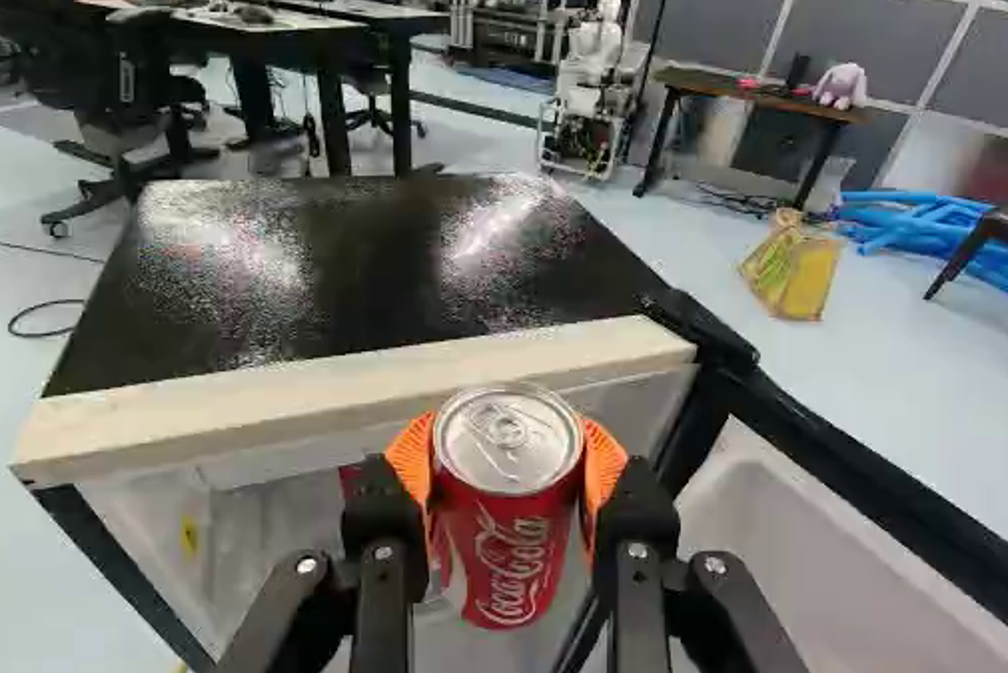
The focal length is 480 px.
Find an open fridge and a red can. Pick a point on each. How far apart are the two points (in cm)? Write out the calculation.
Open fridge: pixel (352, 270), depth ~ 40.8 cm
Red can: pixel (507, 530), depth ~ 15.1 cm
Offset in the image plane ~ 18.9 cm
Depth offset = 40.8 - 15.1 = 25.7 cm
Total distance = sqrt(offset in the image plane**2 + depth offset**2) = sqrt(18.9**2 + 25.7**2) = 31.9 cm
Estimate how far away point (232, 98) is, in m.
3.609
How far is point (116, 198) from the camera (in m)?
2.032
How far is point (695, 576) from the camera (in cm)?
12.2
